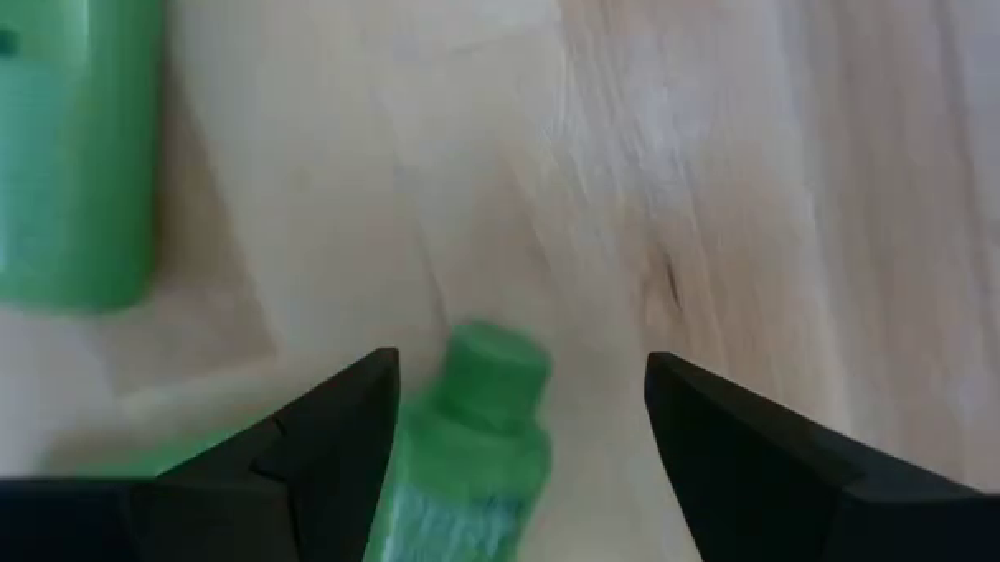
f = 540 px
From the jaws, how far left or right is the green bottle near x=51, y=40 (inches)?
3.5 left
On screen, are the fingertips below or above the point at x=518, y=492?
above
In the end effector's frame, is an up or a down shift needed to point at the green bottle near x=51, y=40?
up
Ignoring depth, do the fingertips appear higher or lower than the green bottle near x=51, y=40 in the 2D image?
lower
